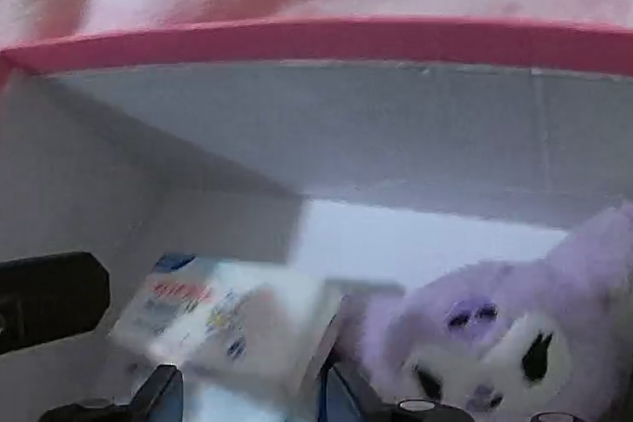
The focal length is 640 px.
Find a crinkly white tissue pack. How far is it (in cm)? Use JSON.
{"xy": [233, 321], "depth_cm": 21.0}
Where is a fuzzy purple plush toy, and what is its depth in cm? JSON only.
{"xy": [498, 338], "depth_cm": 15.7}
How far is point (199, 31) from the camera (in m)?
0.154
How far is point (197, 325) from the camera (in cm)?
21.5
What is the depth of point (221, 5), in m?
0.171
